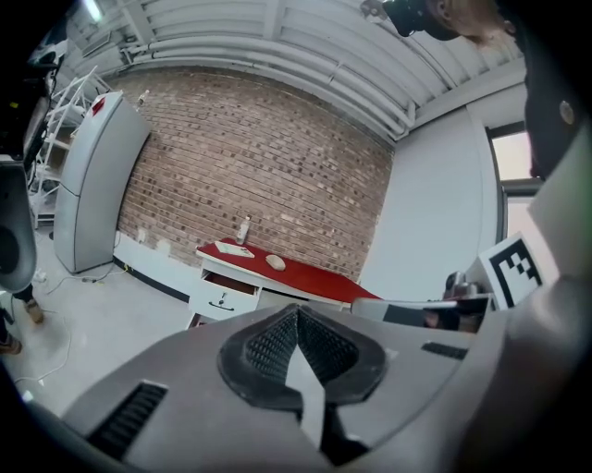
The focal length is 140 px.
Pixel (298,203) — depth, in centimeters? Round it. Close to 126 centimeters.
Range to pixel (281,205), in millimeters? The depth is 1233 millimeters.
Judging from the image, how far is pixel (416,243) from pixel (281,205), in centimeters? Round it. Straight line: 126 centimeters.
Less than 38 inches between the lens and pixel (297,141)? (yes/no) No
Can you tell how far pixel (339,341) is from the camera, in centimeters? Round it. Close to 6 centimeters.
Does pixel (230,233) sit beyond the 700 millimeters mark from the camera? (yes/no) Yes
